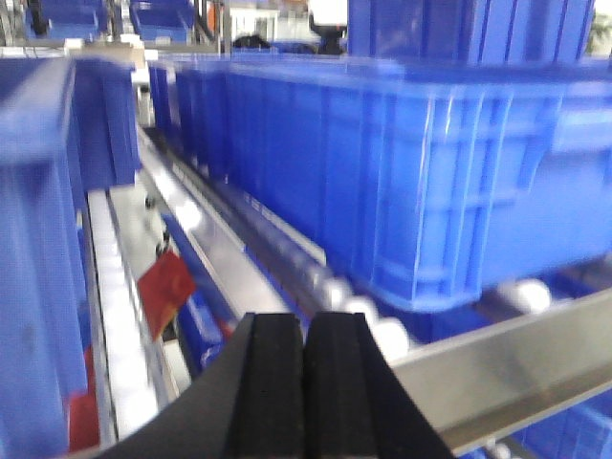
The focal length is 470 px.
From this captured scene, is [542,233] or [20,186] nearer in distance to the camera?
[20,186]

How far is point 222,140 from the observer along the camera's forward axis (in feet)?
2.12

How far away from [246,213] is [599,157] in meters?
0.36

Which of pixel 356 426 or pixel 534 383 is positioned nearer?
pixel 356 426

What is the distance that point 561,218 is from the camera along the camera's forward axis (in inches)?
15.63

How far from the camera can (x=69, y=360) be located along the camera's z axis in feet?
0.84

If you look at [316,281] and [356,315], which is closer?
[356,315]

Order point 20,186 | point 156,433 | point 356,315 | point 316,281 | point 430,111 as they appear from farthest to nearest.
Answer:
point 316,281
point 430,111
point 20,186
point 356,315
point 156,433

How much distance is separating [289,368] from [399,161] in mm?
261

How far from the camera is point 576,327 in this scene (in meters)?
0.38

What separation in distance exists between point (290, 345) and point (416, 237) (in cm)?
25.4

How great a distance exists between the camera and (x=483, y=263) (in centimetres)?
37.0

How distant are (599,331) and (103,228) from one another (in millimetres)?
493

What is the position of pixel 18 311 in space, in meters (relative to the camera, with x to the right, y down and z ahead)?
(-0.125, 0.046, 0.215)

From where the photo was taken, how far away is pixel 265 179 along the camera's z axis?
559mm

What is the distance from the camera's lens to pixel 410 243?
342 mm

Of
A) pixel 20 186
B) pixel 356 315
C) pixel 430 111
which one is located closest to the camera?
pixel 356 315

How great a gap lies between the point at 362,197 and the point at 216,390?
0.30m

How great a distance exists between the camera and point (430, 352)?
31.4 cm

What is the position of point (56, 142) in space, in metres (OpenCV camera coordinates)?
(-0.097, -0.027, 0.194)

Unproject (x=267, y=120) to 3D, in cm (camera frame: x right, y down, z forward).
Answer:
(-3.0, -9.7, 51.8)

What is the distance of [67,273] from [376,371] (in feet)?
0.63

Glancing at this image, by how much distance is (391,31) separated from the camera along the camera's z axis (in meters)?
0.93
